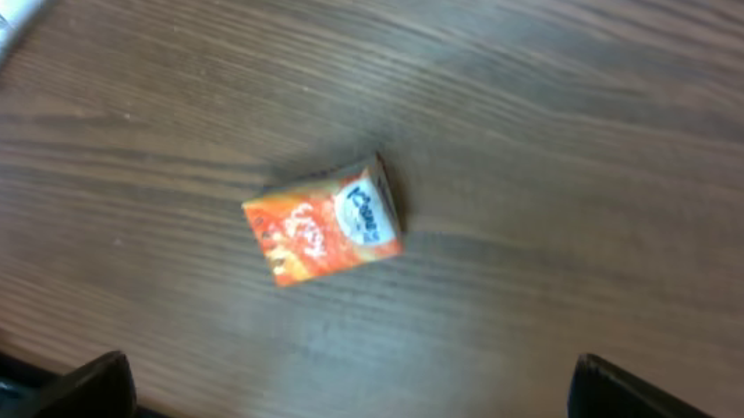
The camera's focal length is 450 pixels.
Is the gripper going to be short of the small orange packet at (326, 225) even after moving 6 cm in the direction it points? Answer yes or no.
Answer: yes
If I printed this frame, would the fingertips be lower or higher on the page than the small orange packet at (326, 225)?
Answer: lower
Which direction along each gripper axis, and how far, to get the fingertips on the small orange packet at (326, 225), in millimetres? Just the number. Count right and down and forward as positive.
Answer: [-12, 31, 136]
